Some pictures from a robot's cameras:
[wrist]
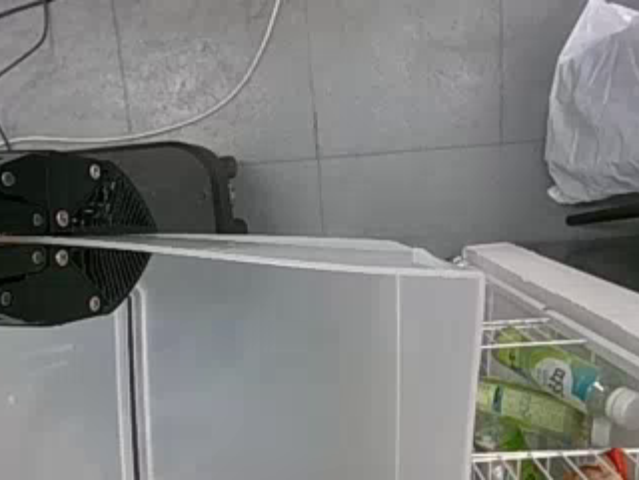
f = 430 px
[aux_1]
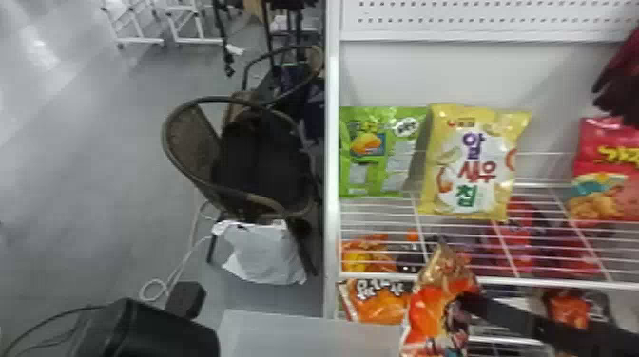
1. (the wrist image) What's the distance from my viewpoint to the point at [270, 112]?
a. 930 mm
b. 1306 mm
a
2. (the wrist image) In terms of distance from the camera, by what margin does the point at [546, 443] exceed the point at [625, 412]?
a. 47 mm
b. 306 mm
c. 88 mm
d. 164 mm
c
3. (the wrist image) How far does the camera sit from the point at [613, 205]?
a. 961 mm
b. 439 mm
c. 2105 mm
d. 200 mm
a
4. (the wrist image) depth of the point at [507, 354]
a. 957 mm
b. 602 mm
b
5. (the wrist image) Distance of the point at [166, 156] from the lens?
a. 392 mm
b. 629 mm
b
